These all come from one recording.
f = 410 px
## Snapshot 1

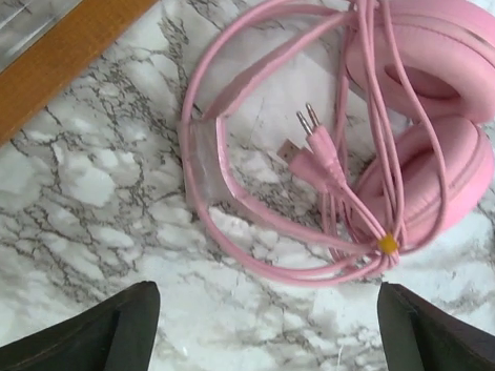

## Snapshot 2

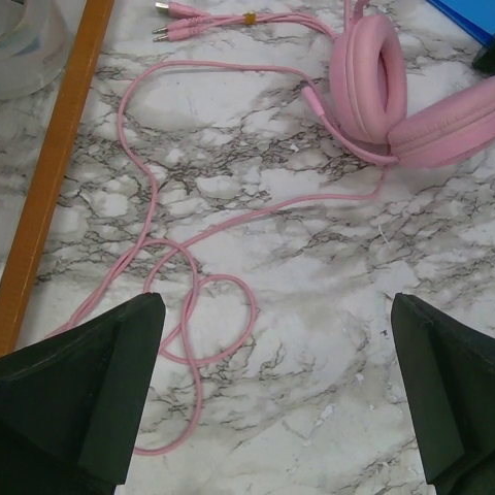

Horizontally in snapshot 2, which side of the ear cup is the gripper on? Left
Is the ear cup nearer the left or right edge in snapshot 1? Right
